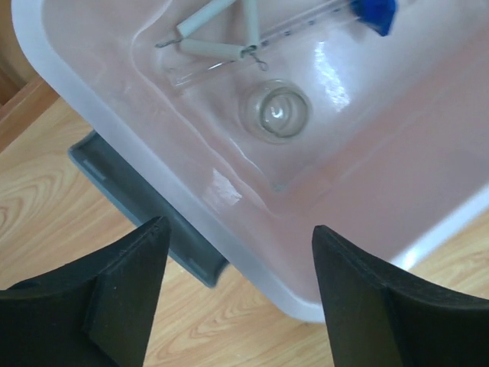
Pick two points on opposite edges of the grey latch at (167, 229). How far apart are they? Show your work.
Actual size ≈ 10.1 cm
Edges: (78, 142), (218, 278)
Size in the image = √((218 − 78)² + (278 − 142)²) = 195 px
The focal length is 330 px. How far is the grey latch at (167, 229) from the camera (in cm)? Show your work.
Distance = focal length × actual size / size in the image = 330 × 10.1 / 195 = 17.1 cm
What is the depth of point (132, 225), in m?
0.306
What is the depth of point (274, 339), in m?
0.347
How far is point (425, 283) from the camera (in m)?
0.083
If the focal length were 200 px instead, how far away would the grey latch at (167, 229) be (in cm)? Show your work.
Distance = focal length × actual size / size in the image = 200 × 10.1 / 195 = 10.4 cm
